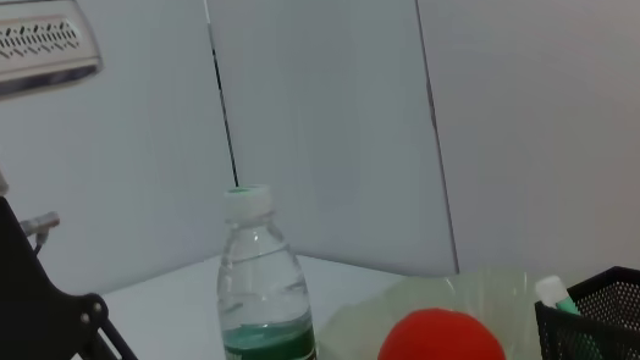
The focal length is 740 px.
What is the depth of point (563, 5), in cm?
63.3
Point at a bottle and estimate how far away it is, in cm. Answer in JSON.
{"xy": [261, 306], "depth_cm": 47.0}
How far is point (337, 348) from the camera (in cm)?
54.3
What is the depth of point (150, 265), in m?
0.993
